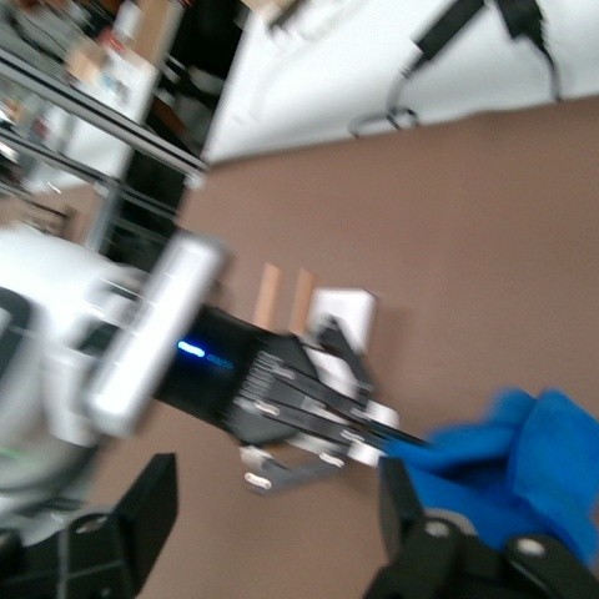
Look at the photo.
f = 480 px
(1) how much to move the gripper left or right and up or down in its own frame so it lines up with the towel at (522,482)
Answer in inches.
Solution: Move the gripper 3.9 inches to the right and 0.8 inches down.
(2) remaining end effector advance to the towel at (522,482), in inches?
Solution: Looks like 1.3 inches.
